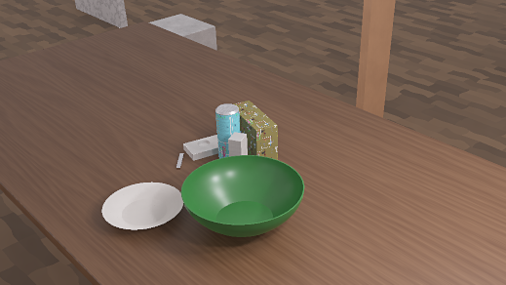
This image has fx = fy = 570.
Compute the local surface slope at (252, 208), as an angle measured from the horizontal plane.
around 0°

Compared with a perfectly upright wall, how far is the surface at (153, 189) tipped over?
around 60°

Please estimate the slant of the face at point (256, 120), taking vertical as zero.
around 90°

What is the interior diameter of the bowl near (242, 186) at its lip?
around 23.7 centimetres

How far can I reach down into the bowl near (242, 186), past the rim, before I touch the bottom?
around 7.6 centimetres

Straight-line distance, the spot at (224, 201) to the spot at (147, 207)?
around 16.2 centimetres

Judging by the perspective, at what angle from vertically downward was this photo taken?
around 60°

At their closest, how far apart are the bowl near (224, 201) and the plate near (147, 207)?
around 3.1 centimetres

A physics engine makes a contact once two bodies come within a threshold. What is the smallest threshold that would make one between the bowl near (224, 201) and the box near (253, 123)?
around 8.0 centimetres

